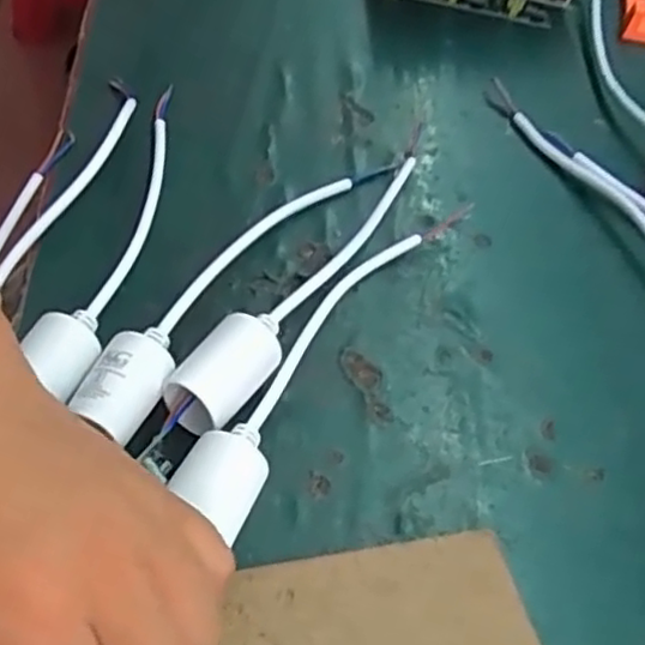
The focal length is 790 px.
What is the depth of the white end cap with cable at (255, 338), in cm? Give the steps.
Edges: (415, 159), (173, 413)
True size ≈ 14.7 cm
Apparent size = sqrt((415 - 173)^2 + (413 - 159)^2) = 351 px
Depth = focal length * true size / apparent size = 790 * 14.7 / 351 = 33.1 cm
